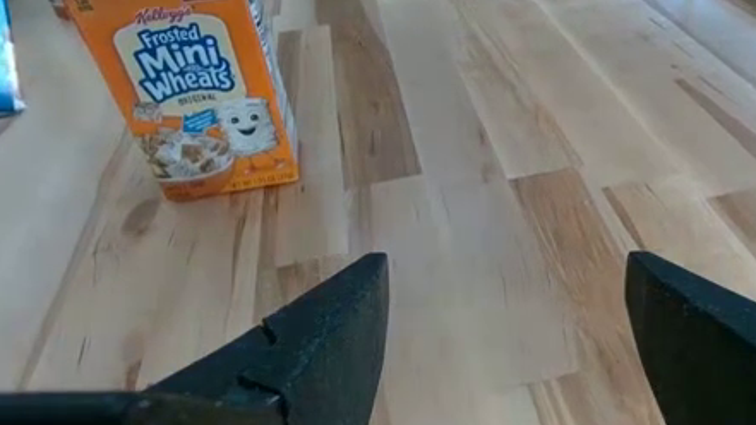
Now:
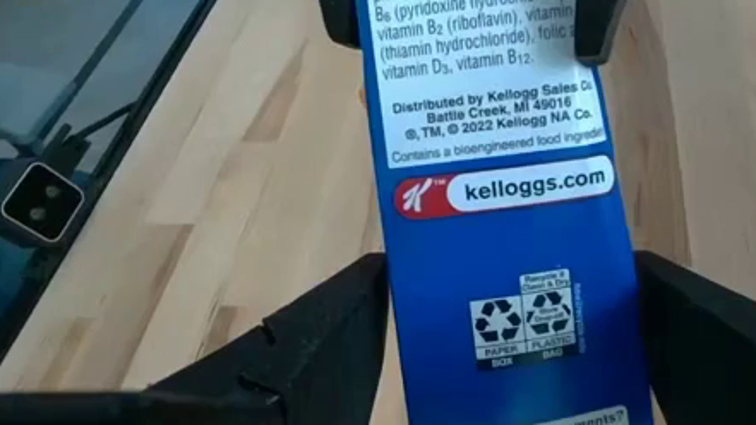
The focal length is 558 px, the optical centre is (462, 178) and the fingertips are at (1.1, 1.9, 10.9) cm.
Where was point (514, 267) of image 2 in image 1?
out of view
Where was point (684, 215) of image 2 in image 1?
[413, 146]
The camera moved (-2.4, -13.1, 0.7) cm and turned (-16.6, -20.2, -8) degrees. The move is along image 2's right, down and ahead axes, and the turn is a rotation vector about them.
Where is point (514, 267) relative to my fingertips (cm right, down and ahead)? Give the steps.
Same point in image 1: out of view, so can't triangulate
Depth by eye ≈ 8.5 cm
Right of the camera = (x − centre x) × depth / focal length = (514 − 462) × 8.5 / 558 = 0.8 cm
Down from the camera = (y − centre y) × depth / focal length = (267 − 178) × 8.5 / 558 = 1.4 cm
From the fingertips = (right, down, depth) − fingertips = (0.8, 1.4, 8.5) − (1.1, 1.9, 10.9) = (-0.3, -0.5, -2.4) cm
Between the fingers? maybe
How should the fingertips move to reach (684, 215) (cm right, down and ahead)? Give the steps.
Same point in image 1: (413, 146)
Lens distortion: small
Corrected for the turn = (413, 146) rotated by (16.6, 20.2, 8) degrees = (635, -22)
Shift in y = -22 − 215 = -237 px
Pixels from centre = -22 − 178 = -200 px
Depth = (focal length × move down − pixels from centre × move ahead) / shift = (558 × (-13.1) − (-200) × 0.7) / (-237) = (-7309.8 − (-140)) / (-237) = -7169.8 / (-237) = 30.3 cm
Right of the camera = (x − centre x) × depth / focal length = (684 − 462) × 30.3 / 558 = 12.1 cm
Down from the camera = (y − centre y) × depth / focal length = (215 − 178) × 30.3 / 558 = 2.0 cm
From the fingertips = (right, down, depth) − fingertips = (12.1, 2.0, 30.3) − (1.1, 1.9, 10.9) = (11.0, 0.1, 19.4) cm
Between the fingers? no
